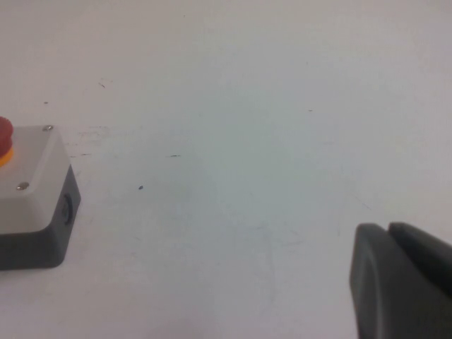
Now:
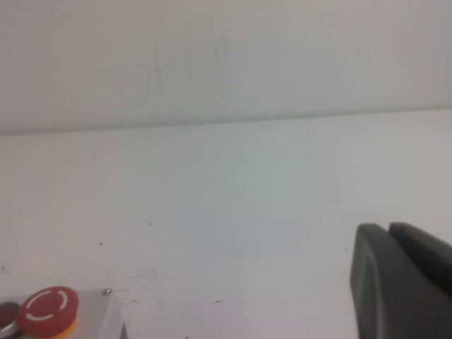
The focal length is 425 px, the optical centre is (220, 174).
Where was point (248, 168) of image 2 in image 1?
[211, 34]
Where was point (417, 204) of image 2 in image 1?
[385, 69]
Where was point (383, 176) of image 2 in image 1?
[352, 43]
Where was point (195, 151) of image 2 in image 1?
[153, 17]
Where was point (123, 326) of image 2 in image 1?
[70, 168]
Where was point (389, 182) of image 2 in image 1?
[358, 49]
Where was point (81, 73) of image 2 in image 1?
out of view
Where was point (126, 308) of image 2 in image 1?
[76, 161]
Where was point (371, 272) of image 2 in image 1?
on the gripper
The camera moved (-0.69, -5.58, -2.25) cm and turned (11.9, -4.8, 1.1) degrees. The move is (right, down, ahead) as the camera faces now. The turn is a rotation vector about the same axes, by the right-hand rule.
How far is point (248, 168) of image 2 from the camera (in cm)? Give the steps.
In image 1: (211, 34)
Lens distortion: small
Corrected for the turn = (211, 34) rotated by (-11.9, 4.8, -1.1) degrees = (245, 127)
Parallax in y = 127 - 168 = -41 px
Pixels from centre = 127 - 174 = -47 px
Depth = (focal length * move down - pixels from centre * move ahead) / parallax = (425 * (-5.58) - (-47) * (-2.25)) / (-41) = (-2371.5 - 105.75) / (-41) = -2477.25 / (-41) = 60.4 cm
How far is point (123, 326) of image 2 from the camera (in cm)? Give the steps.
In image 1: (70, 168)
Lens distortion: small
Corrected for the turn = (70, 168) rotated by (-11.9, 4.8, -1.1) degrees = (107, 259)
Parallax in y = 259 - 326 = -67 px
Pixels from centre = 259 - 174 = 85 px
Depth = (focal length * move down - pixels from centre * move ahead) / parallax = (425 * (-5.58) - 85 * (-2.25)) / (-67) = (-2371.5 - (-191.25)) / (-67) = -2180.25 / (-67) = 32.5 cm
